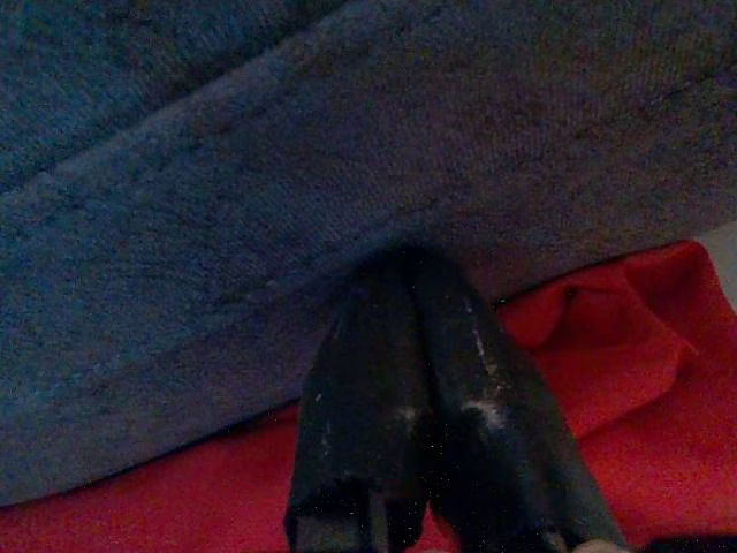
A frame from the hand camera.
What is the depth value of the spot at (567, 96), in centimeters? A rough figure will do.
6
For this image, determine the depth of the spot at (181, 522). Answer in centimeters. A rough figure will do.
14
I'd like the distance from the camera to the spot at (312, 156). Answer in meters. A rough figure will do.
0.06
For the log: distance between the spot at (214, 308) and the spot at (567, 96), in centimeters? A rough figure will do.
6
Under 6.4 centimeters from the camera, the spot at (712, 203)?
No
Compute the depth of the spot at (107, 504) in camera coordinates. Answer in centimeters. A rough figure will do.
15
